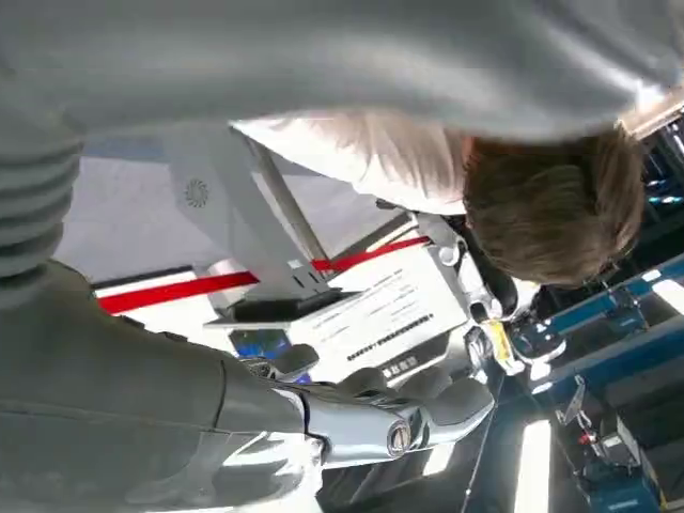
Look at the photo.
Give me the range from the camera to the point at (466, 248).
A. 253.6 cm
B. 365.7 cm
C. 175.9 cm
C.
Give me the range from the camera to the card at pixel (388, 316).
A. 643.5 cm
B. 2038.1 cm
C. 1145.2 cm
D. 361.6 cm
A.
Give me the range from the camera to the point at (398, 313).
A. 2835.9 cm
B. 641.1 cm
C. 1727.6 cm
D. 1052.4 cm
B.
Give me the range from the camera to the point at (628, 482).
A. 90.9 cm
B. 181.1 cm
B.
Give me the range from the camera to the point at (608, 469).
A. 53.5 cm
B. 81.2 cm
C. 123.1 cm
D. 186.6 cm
D.
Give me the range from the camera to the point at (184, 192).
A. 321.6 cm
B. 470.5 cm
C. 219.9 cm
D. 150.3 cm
D.
